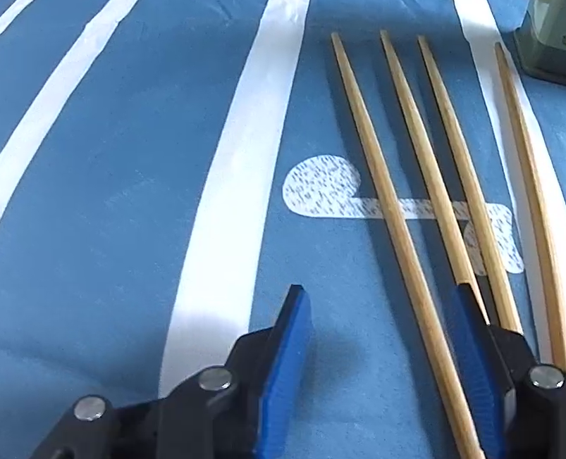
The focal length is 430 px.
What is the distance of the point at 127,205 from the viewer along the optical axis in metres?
0.175

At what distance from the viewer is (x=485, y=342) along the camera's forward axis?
0.284 ft

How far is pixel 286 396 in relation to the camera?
9.1 cm

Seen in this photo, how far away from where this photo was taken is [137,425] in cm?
7.9

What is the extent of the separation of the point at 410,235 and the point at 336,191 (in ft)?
0.114

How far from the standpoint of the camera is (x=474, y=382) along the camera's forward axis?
8.8 cm

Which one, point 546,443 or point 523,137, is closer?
point 546,443

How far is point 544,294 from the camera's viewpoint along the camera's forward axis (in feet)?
0.461

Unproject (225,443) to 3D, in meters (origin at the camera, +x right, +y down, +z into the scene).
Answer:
(-0.012, 0.039, 0.072)

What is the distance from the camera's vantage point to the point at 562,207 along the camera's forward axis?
6.35 inches

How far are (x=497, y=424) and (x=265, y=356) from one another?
5.0 centimetres

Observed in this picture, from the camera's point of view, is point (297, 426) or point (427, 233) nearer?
point (297, 426)

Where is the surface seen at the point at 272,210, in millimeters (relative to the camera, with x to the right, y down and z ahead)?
(-4, -7, 170)

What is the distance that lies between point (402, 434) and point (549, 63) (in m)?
0.216

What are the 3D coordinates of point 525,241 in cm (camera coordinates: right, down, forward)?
(9.6, 0.6, 15.4)

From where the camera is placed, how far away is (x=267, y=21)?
0.810 feet

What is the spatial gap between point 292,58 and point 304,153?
72mm

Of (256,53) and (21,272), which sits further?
(256,53)

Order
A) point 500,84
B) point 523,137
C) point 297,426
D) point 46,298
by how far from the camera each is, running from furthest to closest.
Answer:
point 500,84 → point 523,137 → point 46,298 → point 297,426

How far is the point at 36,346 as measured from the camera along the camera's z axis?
14.3 cm

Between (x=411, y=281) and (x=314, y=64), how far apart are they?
0.133 meters

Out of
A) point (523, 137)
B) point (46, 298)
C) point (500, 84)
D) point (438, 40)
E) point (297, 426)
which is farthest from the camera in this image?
point (438, 40)

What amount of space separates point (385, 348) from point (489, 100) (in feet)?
0.478
